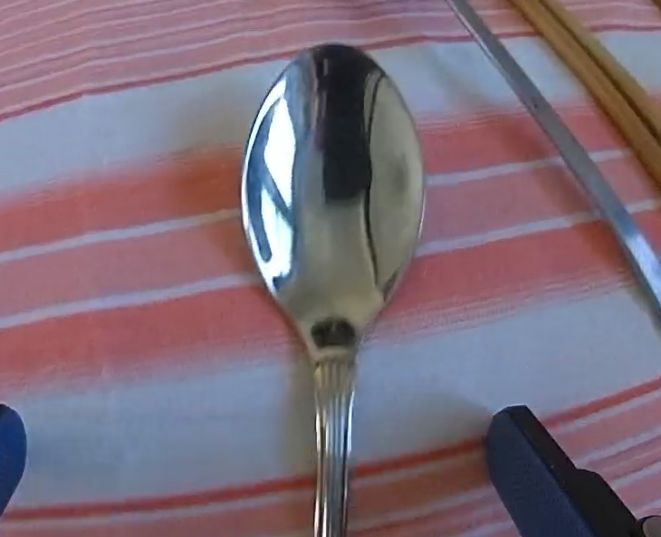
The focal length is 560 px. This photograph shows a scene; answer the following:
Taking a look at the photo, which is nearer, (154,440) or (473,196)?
(154,440)

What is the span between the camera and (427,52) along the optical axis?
152mm

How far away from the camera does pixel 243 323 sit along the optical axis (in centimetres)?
12.1

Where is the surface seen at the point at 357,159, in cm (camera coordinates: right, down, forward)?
(0.6, -2.3, 11.8)

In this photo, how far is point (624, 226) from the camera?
0.441ft

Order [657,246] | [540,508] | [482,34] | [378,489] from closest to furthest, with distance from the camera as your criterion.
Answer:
[540,508]
[378,489]
[657,246]
[482,34]

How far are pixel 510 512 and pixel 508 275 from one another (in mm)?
54

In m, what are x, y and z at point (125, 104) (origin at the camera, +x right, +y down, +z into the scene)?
(-0.055, -0.045, 0.140)

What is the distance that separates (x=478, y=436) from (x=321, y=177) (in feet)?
0.21

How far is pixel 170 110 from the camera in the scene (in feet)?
0.46

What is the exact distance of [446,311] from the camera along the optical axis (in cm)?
12.5

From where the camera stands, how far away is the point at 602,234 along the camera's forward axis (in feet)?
0.44

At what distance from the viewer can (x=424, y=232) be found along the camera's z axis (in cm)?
13.2

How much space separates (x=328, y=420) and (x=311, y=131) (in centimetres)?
6.1

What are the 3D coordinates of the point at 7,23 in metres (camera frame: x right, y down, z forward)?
(-0.105, -0.082, 0.150)

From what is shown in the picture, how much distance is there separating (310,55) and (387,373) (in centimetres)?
7.2

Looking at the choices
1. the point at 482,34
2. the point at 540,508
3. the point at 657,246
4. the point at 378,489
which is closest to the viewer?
the point at 540,508

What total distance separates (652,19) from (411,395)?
16.4 cm

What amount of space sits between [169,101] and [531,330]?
0.11 meters

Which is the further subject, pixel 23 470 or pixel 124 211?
pixel 124 211

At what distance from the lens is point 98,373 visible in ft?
0.38

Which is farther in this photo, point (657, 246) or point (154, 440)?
point (657, 246)

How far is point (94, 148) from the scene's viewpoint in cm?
13.5
